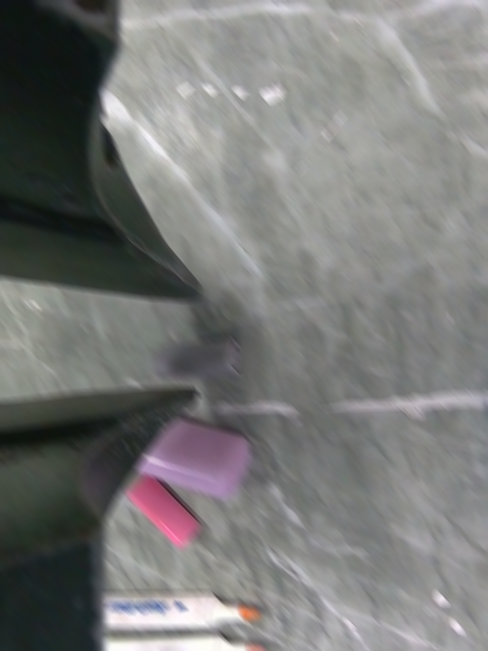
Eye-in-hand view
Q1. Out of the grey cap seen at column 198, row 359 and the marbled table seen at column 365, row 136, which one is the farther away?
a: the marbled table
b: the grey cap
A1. b

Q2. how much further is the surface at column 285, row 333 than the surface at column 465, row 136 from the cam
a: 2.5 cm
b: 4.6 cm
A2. a

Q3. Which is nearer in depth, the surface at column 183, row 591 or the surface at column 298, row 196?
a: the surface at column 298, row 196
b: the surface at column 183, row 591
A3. a

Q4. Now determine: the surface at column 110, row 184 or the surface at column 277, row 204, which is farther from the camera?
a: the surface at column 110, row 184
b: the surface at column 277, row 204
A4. b

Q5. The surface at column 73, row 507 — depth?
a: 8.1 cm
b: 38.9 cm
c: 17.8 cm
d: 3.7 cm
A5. d

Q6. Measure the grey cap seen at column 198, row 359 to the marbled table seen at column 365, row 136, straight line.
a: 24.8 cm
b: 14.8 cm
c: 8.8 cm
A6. c

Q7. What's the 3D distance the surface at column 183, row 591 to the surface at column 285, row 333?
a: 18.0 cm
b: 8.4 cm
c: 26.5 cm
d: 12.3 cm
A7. d

